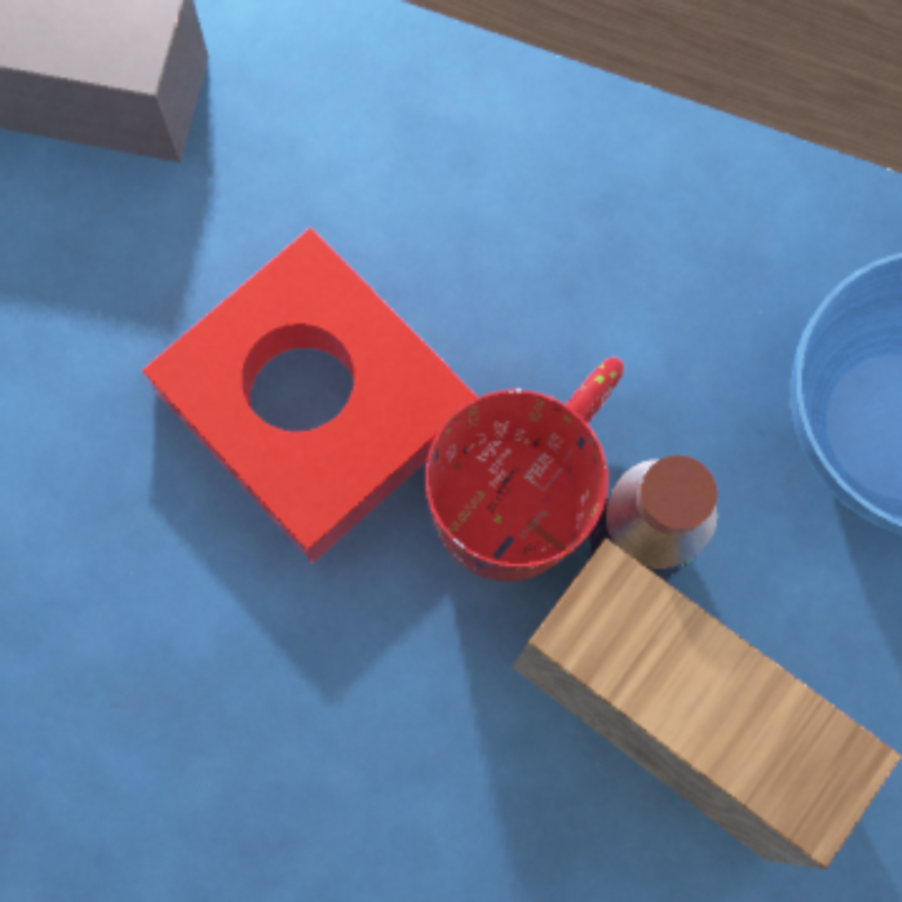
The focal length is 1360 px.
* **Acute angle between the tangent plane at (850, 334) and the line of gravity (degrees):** 36 degrees
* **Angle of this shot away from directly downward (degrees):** 15 degrees
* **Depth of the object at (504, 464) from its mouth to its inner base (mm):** 65 mm
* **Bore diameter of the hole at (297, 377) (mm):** 53 mm
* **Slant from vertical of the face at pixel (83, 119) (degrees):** 0 degrees
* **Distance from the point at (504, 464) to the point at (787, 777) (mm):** 200 mm
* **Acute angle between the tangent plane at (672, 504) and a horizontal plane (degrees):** 0 degrees
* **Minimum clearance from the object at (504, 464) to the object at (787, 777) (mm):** 7 mm
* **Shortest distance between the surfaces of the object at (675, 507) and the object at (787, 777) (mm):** 5 mm
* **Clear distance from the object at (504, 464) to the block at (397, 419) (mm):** 7 mm
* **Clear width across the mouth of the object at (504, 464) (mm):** 76 mm
